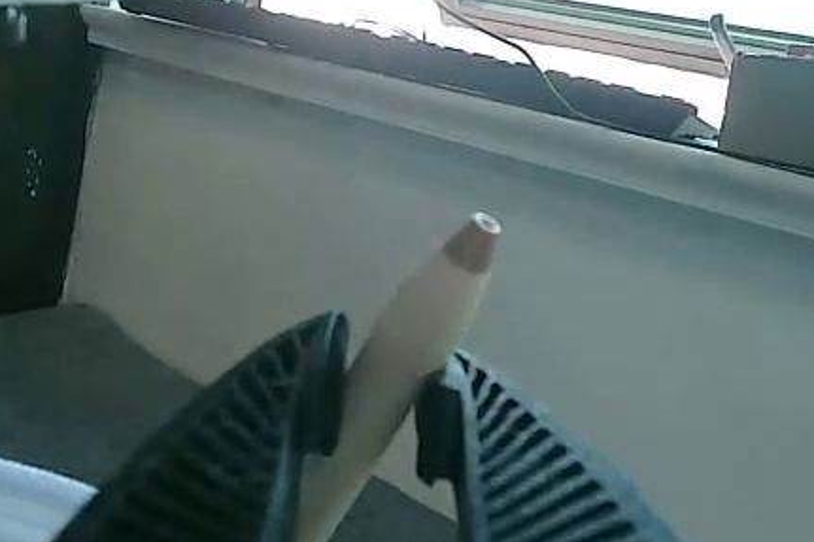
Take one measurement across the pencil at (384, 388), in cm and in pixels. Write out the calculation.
Physical span ≈ 1.1 cm
Opposite edges: (350, 366), (413, 408)
Span in the image = √((413 - 350)² + (408 - 366)²) = 76 px
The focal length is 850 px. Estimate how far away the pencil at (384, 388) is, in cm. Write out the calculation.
Depth = focal length × physical span / span in the image = 850 × 1.1 / 76 = 12.3 cm
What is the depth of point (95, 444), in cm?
53.4
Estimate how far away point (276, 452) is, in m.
0.099
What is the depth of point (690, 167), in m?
0.451
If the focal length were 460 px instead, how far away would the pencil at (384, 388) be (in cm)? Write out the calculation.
Depth = focal length × physical span / span in the image = 460 × 1.1 / 76 = 6.7 cm
